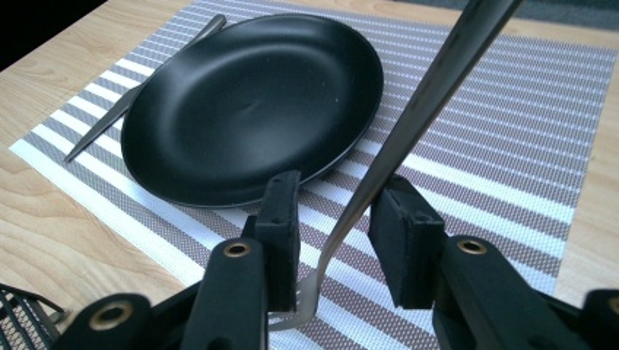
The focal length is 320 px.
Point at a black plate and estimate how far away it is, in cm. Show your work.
Position in the image: (254, 108)
Edge pixels: (125, 163), (377, 57)
Apparent size = √((377 - 125)² + (163 - 57)²) = 273 px
Actual size ≈ 20.4 cm
Depth = focal length × actual size / apparent size = 320 × 20.4 / 273 = 23.9 cm
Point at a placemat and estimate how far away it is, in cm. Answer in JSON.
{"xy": [495, 164], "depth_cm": 20.3}
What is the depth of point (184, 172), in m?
0.235
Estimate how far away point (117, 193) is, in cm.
25.4
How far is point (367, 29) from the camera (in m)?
0.308
